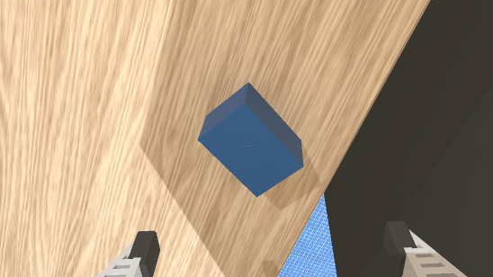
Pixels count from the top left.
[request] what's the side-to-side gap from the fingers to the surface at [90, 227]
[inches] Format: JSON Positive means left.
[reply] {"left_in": 5.1}
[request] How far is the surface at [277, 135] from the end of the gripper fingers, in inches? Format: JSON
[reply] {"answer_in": 2.8}
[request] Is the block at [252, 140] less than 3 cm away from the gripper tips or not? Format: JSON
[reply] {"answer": false}
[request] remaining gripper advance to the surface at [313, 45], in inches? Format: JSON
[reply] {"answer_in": 3.8}
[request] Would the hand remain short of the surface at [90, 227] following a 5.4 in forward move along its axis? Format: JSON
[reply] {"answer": false}
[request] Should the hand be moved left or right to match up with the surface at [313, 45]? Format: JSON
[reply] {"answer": "right"}
